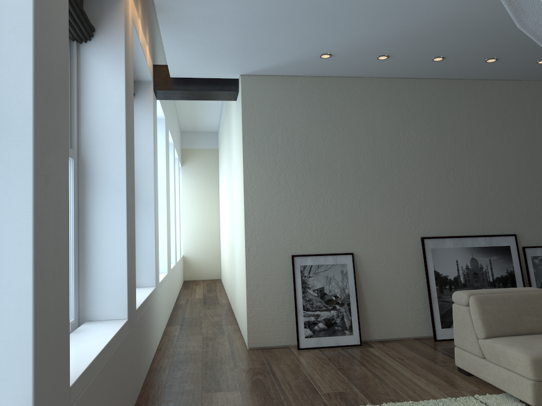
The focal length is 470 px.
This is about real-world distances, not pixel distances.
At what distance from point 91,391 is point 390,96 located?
4473 mm

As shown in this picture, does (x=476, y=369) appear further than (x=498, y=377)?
Yes

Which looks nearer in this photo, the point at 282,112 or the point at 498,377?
the point at 498,377

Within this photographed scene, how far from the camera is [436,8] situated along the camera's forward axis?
3739 mm

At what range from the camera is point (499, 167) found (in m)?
5.58

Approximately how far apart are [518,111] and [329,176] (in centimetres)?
250

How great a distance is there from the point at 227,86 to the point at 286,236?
187 centimetres

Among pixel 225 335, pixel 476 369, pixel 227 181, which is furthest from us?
pixel 227 181

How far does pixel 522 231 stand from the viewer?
219 inches

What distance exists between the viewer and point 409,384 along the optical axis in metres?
3.76

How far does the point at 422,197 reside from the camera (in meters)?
5.41

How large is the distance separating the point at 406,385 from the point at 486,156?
10.1 feet

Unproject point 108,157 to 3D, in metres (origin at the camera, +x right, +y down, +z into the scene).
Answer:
(-1.15, -0.32, 3.31)

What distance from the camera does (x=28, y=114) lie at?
1.50 meters

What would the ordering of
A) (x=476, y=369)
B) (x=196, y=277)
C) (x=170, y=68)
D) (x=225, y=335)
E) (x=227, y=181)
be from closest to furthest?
(x=476, y=369)
(x=170, y=68)
(x=225, y=335)
(x=227, y=181)
(x=196, y=277)

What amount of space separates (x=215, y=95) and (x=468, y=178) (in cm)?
314

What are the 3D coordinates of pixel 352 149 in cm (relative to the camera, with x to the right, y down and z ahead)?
(92, -60, 533)

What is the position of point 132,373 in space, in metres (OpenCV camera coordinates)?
(-1.00, 1.23, 3.38)

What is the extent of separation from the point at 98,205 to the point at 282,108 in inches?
103

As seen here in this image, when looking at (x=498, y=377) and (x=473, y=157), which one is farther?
(x=473, y=157)

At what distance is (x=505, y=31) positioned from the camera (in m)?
4.23

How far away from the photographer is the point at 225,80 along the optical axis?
5.46 metres

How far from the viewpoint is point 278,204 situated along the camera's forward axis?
17.0ft
